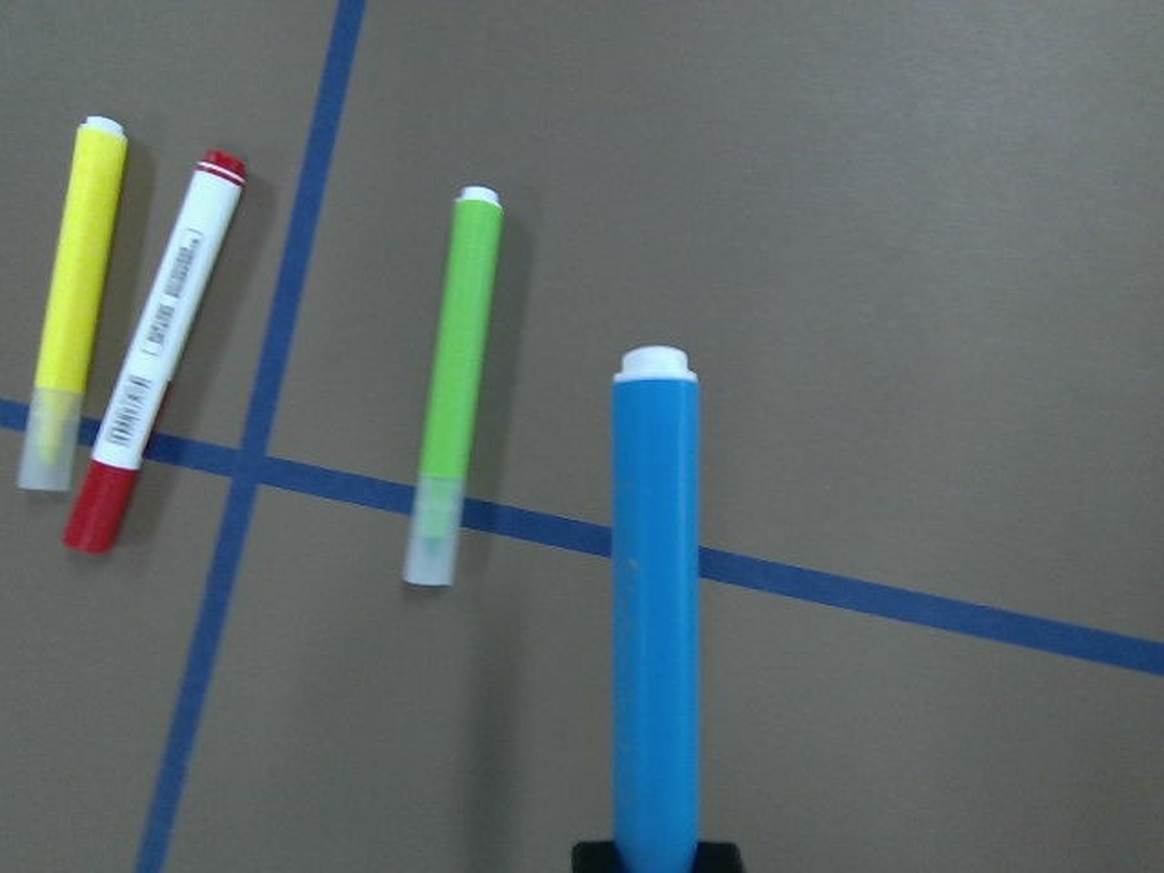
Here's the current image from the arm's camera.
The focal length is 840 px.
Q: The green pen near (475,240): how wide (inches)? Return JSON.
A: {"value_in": 0.6}
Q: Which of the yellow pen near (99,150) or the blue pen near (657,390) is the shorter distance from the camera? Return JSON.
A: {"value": "blue pen"}
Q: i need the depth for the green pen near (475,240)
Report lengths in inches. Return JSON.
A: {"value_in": 10.8}
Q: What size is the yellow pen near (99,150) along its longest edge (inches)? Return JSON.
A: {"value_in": 5.1}
